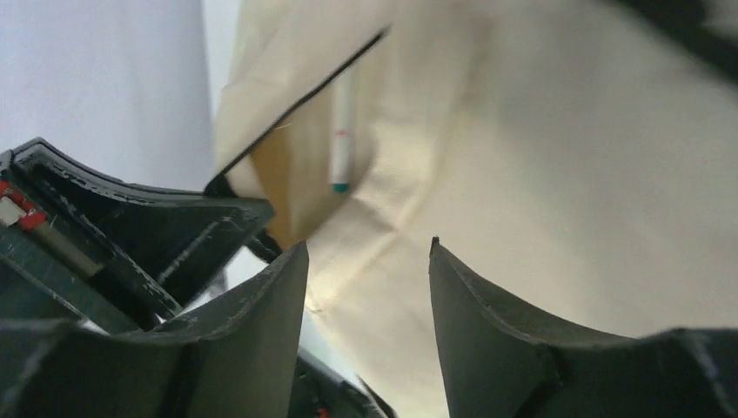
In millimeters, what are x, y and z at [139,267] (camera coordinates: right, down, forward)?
(-114, 27, 181)

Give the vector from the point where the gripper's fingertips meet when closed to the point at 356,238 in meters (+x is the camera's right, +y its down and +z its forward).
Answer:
(-0.011, 0.003, 0.122)

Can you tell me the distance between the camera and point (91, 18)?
0.494 metres

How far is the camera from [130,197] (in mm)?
175

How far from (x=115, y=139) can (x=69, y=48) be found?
0.413ft

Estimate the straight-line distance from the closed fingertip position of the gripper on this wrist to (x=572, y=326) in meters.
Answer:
0.085

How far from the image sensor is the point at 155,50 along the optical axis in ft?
1.829

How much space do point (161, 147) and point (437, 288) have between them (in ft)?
1.974

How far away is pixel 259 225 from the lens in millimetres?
229

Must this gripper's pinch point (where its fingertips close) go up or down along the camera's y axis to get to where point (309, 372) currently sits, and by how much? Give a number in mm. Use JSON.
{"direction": "down", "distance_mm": 185}

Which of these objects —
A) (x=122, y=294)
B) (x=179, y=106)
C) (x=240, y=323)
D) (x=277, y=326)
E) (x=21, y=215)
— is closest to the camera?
(x=240, y=323)

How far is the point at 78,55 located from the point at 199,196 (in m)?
0.456

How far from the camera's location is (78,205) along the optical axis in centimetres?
16.2

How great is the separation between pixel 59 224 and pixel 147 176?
19.43 inches

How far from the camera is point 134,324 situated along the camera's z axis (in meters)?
0.177

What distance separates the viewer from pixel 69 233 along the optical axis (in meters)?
0.157

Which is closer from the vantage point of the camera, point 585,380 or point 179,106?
point 585,380

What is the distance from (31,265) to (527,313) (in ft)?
0.591

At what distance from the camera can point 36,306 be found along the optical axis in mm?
149

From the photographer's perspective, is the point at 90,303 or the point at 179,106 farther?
the point at 179,106

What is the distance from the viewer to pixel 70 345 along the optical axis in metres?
0.036

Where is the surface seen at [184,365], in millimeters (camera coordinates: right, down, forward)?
(-26, 21, 51)

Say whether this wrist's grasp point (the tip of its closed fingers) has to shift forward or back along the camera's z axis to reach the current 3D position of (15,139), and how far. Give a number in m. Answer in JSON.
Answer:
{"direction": "forward", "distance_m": 0.315}

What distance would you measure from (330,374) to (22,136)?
490 millimetres

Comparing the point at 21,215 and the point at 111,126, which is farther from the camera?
the point at 111,126

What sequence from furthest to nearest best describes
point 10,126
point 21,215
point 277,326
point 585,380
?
point 10,126, point 21,215, point 277,326, point 585,380

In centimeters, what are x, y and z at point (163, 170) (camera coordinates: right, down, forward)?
(-34.3, -6.7, 60.4)
